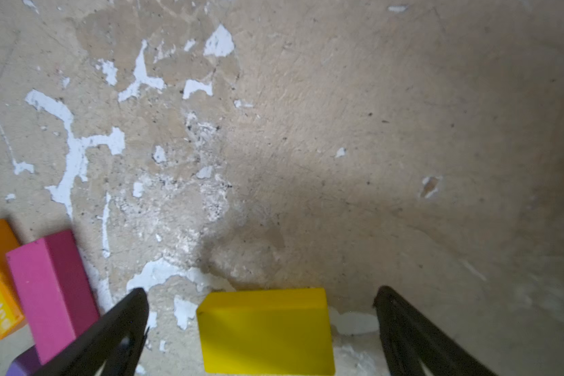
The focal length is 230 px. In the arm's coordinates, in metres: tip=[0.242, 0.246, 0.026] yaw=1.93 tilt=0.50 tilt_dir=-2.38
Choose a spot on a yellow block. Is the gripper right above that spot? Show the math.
Yellow block: pixel (266, 332)
Spot straight below the gripper: (264, 286)
Gap right in the picture ≈ 0.003 m
Gap up in the picture ≈ -0.014 m
Picture right, in the arm's axes = (cos(yaw), sin(yaw)) = (cos(1.93), sin(1.93)) = (-0.352, 0.936)
Picture up, in the arm's axes = (-sin(yaw), cos(yaw)) = (-0.936, -0.352)
Move = gap right × picture right + gap up × picture up = 0.003 × (-0.352, 0.936) + (-0.014) × (-0.936, -0.352) = (0.012, 0.008) m
Goal = tip + move = (0.242, 0.246) + (0.012, 0.008) = (0.254, 0.254) m
Distance to move = √(0.012² + 0.008²) = 0.014 m
Lined up (within 0.02 m)? 0.014 < 0.02, so yes
